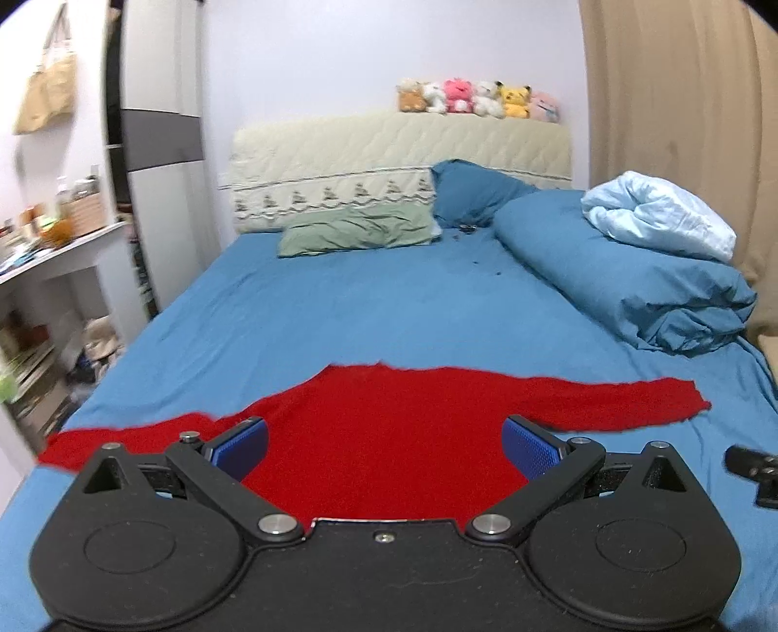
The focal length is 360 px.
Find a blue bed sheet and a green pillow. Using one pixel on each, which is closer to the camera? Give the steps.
Blue bed sheet: pixel (365, 311), depth ≈ 88.7 cm
Green pillow: pixel (360, 233), depth ≈ 134.1 cm
Compare the depths: 88.7 < 134.1
Answer: blue bed sheet
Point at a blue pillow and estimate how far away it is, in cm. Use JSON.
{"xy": [472, 194], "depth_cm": 151.2}
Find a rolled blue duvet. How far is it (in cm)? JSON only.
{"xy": [623, 282], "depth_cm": 63.0}
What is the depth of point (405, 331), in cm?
78.5
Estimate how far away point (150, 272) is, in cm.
110.1
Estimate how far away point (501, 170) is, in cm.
160.4
